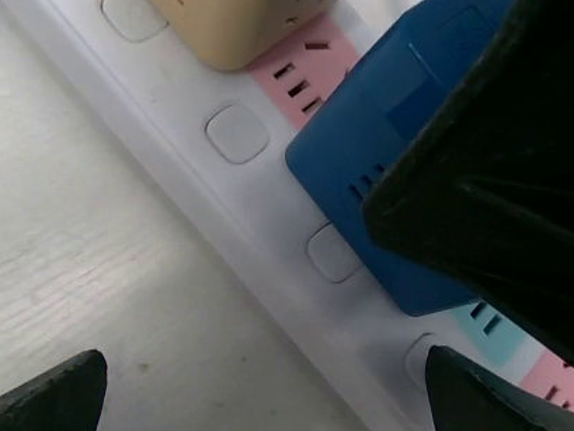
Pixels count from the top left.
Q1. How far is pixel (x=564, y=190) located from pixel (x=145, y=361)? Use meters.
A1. 0.130m

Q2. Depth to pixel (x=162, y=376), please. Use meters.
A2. 0.163m

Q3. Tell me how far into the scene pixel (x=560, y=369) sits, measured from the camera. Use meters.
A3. 0.162m

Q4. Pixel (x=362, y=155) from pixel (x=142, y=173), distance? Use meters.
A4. 0.082m

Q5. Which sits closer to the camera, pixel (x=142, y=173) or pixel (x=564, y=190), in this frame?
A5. pixel (x=564, y=190)

